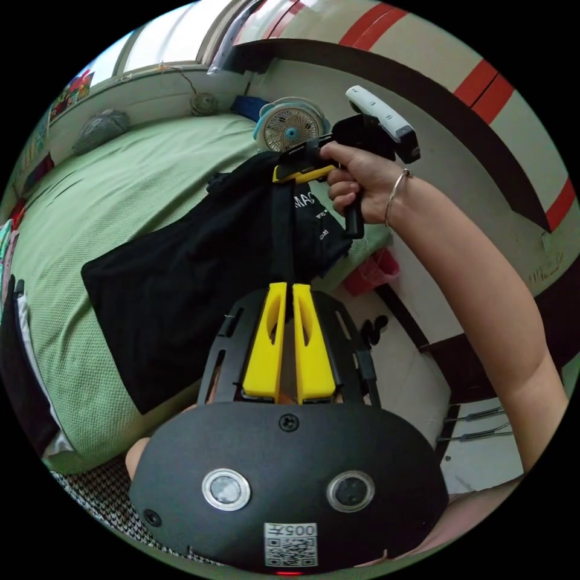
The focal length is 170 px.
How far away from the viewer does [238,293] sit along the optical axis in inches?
13.83

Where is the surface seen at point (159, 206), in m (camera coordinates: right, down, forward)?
(-0.393, -0.257, 0.361)

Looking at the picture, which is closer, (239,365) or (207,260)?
(239,365)

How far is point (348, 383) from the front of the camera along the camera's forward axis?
0.212 ft

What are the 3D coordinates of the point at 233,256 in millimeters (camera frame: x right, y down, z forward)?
(-137, -87, 368)

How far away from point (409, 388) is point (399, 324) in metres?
0.594

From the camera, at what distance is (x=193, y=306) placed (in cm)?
30.9

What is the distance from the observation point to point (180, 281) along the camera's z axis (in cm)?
31.6

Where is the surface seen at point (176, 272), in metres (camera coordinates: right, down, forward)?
(-0.258, -0.049, 0.319)

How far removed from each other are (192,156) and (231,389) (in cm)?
87.5

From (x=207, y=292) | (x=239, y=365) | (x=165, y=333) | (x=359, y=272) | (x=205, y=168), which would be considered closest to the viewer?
(x=239, y=365)

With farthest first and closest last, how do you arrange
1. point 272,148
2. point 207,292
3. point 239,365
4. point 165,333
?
point 272,148
point 207,292
point 165,333
point 239,365

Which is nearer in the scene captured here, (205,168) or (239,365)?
(239,365)

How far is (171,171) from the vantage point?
1.411ft

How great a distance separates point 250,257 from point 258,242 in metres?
0.041

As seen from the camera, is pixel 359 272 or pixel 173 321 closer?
pixel 173 321

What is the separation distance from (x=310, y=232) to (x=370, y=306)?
1089mm

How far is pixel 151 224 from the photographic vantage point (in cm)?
33.0

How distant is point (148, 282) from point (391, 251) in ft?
4.401

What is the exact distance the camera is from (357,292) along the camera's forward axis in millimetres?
1214

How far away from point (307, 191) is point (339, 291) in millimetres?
823

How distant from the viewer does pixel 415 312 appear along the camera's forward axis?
4.072ft

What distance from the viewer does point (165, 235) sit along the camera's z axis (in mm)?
331
